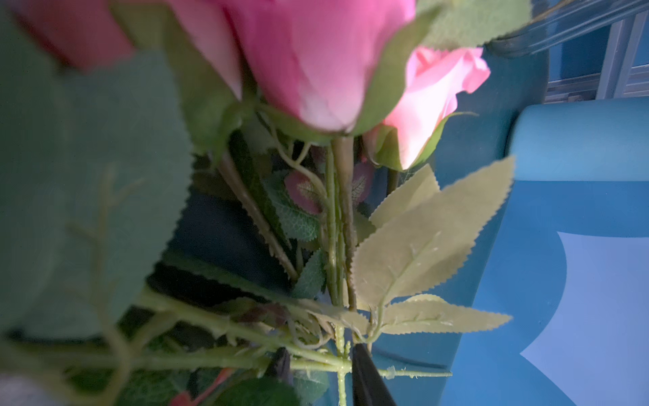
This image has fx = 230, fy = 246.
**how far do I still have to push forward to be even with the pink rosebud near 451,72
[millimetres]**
36

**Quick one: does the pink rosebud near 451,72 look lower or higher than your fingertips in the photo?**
higher

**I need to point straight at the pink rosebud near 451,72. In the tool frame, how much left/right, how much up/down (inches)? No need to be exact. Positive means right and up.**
(2, 4)

